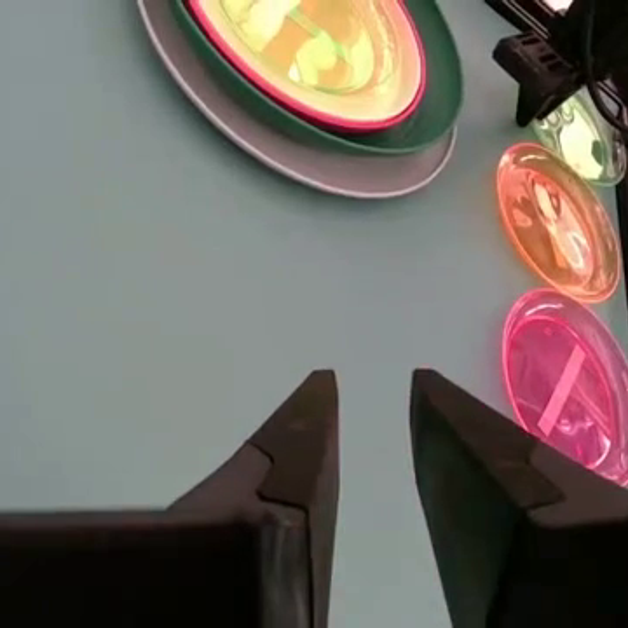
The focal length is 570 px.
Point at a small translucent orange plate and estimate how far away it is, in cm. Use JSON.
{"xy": [552, 210], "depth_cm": 51.3}
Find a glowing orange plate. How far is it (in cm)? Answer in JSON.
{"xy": [327, 53], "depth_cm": 39.8}
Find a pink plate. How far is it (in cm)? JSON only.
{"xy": [567, 368], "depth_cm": 44.3}
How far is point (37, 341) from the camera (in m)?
0.253
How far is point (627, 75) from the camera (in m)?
0.458
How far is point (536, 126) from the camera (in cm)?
56.0
